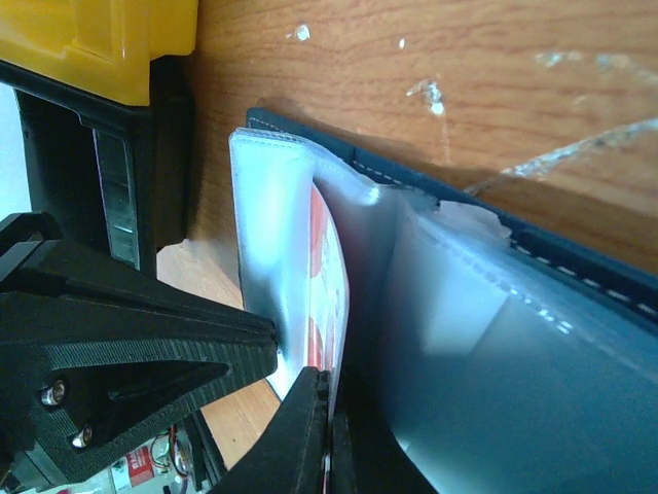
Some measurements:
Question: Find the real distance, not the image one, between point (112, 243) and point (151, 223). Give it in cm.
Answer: 3 cm

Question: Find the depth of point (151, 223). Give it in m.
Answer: 0.20 m

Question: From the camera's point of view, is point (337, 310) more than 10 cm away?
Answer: no

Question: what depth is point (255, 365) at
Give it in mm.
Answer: 128 mm

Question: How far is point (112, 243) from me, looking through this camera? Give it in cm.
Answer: 22 cm

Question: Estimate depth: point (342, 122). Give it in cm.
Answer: 9 cm

